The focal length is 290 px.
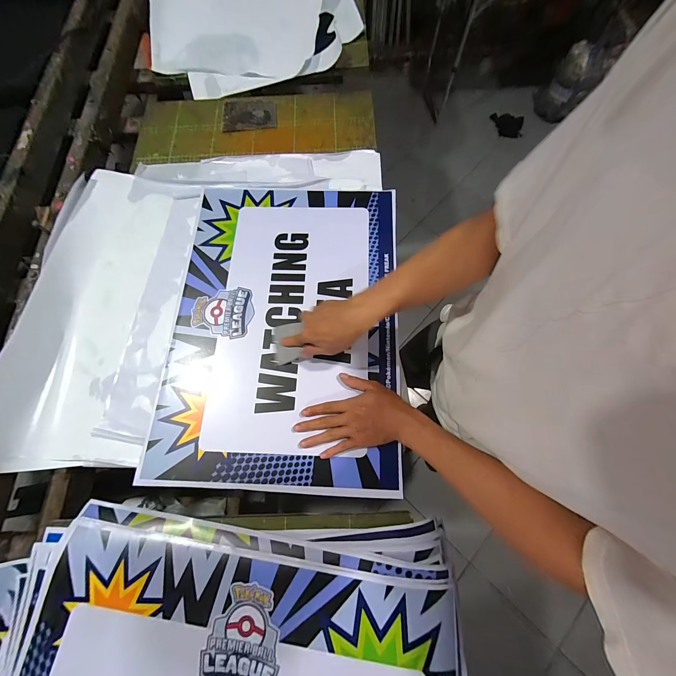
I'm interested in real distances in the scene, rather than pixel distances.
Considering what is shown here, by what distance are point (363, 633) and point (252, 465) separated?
0.897 feet

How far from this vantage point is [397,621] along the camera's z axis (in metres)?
0.395

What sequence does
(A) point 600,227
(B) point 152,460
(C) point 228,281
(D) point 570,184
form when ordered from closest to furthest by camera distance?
1. (A) point 600,227
2. (D) point 570,184
3. (B) point 152,460
4. (C) point 228,281

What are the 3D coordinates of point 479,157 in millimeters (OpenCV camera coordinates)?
(897, -1144, 1831)

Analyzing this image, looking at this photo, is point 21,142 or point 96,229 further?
point 21,142

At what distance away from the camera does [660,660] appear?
0.713 ft

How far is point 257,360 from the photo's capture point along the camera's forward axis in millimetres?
536

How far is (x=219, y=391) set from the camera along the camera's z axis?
52.1cm

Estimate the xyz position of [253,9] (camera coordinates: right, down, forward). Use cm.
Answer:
(-26.6, -103.8, 91.3)

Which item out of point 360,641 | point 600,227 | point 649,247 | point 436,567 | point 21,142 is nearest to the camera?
point 649,247

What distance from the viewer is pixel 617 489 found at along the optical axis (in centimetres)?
19.2

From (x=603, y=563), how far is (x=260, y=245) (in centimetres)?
66.6

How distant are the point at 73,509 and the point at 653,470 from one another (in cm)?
79.8

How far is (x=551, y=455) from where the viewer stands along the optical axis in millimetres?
246

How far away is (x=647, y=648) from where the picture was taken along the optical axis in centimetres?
22.5

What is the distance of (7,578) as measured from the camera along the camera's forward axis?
43.6 centimetres

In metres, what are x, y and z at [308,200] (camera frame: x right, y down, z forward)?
(-0.065, -0.309, 0.648)

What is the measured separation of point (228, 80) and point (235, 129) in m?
0.177

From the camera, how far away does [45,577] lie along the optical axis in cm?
43.1

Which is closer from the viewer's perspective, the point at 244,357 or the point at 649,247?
the point at 649,247

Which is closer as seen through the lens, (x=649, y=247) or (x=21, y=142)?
(x=649, y=247)

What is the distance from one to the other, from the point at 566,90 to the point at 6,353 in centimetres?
251.9

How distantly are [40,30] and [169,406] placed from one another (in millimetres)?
1468
